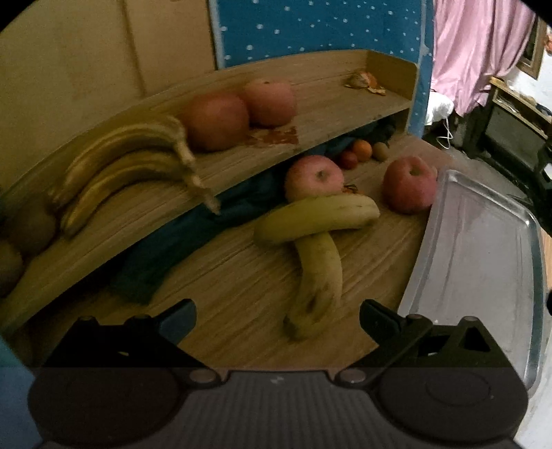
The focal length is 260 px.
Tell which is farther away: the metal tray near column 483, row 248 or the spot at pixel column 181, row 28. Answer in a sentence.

In terms of distance to the camera, between the metal tray near column 483, row 248 and the spot at pixel column 181, row 28 the larger belongs to the metal tray near column 483, row 248.

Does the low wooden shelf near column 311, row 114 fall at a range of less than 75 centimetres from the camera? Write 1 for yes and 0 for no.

1

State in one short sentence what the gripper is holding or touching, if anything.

The gripper isn't holding anything.

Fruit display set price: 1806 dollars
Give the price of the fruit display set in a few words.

1806 dollars

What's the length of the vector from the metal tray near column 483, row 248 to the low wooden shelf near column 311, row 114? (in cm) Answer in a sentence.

Going straight from the metal tray near column 483, row 248 to the low wooden shelf near column 311, row 114 covers 28.4 centimetres.

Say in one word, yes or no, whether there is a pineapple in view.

No

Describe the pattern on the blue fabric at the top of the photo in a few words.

Small white dots or specks

